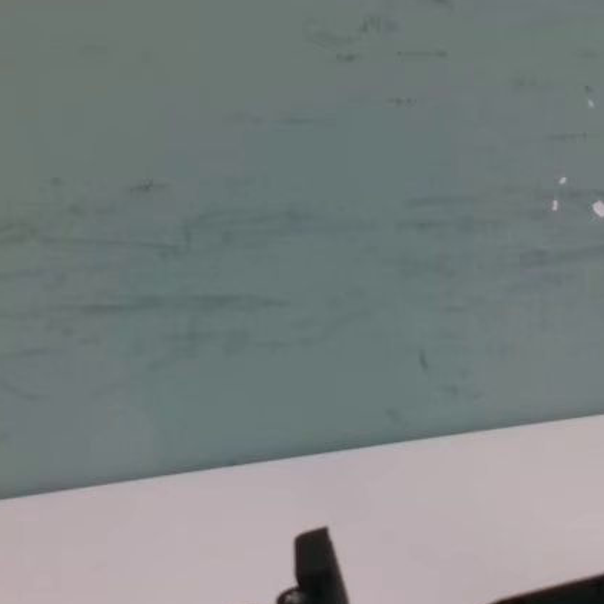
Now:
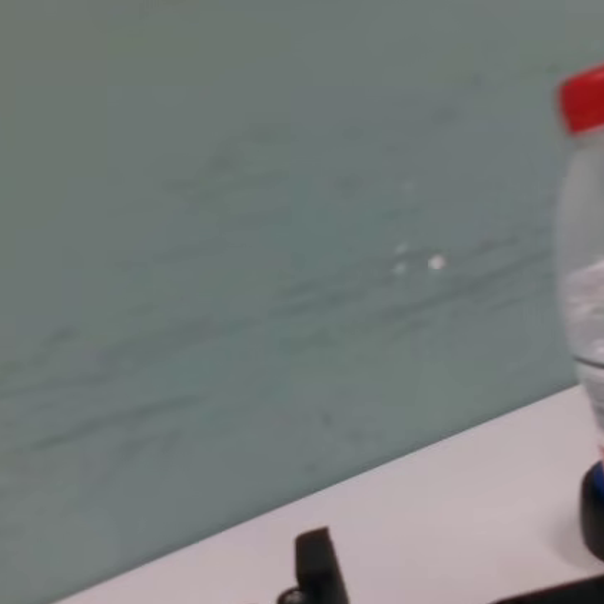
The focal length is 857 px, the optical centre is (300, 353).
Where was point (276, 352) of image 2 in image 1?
[385, 270]
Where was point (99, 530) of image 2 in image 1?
[136, 422]
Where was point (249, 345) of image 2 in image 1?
[356, 254]
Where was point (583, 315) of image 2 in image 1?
out of view
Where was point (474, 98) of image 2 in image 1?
out of view
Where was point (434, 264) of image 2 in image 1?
[598, 209]
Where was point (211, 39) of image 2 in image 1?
out of view
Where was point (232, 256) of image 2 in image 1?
[362, 142]
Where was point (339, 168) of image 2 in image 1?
[518, 63]
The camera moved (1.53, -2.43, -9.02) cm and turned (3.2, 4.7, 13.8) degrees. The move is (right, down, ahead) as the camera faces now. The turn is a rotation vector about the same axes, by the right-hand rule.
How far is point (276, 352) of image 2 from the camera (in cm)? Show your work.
Same point in image 1: (385, 270)
Lens distortion: small
With the camera's turn undone = (385, 270) rotated by (-3.2, -4.7, -13.8) degrees = (299, 309)
Shift in y = 309 - 352 = -43 px
Pixels from centre = 309 - 353 = -44 px
Depth = (focal length · move down - pixels from centre · move ahead) / shift = (857 · (-2.43) - (-44) · (-9.02)) / (-43) = (-2082.51 - 396.88) / (-43) = -2479.39 / (-43) = 57.7 cm
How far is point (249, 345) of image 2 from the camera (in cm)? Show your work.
Same point in image 1: (356, 254)
Lens distortion: small
With the camera's turn undone = (356, 254) rotated by (-3.2, -4.7, -13.8) degrees = (267, 300)
Shift in y = 300 - 345 = -45 px
Pixels from centre = 300 - 353 = -53 px
Depth = (focal length · move down - pixels from centre · move ahead) / shift = (857 · (-2.43) - (-53) · (-9.02)) / (-45) = (-2082.51 - 478.06) / (-45) = -2560.57 / (-45) = 56.9 cm
